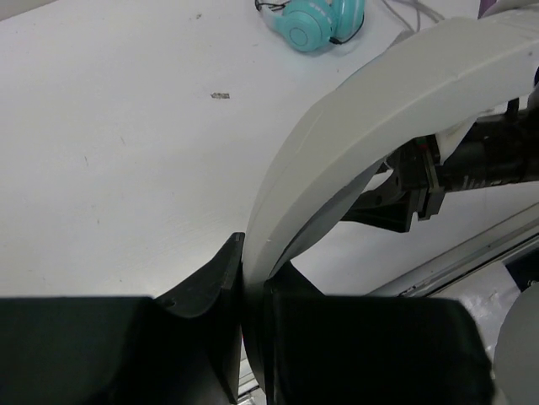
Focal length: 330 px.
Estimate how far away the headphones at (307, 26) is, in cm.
55.4
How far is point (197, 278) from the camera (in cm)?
9.2
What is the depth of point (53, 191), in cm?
50.8
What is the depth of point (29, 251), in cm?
48.5
